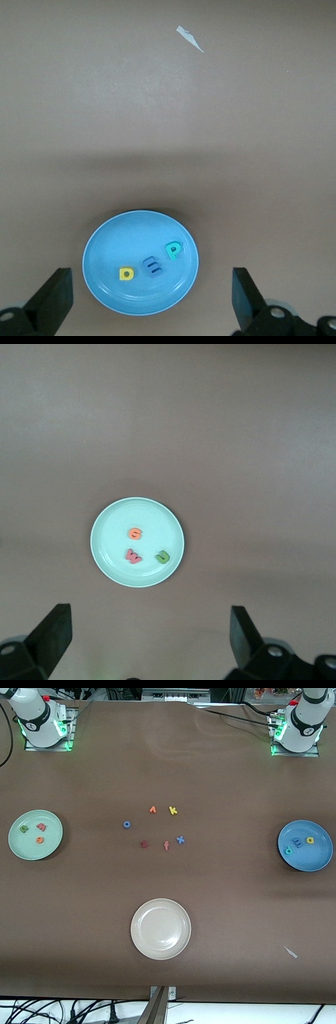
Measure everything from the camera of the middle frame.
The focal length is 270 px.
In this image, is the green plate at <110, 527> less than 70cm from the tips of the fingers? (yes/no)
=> yes
